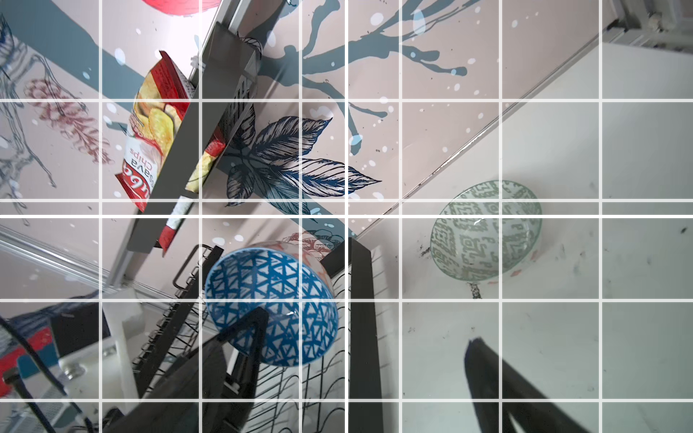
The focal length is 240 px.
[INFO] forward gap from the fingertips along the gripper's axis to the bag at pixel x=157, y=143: 33.0 cm
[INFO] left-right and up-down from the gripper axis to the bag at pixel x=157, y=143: left by 29.2 cm / up by 0.8 cm
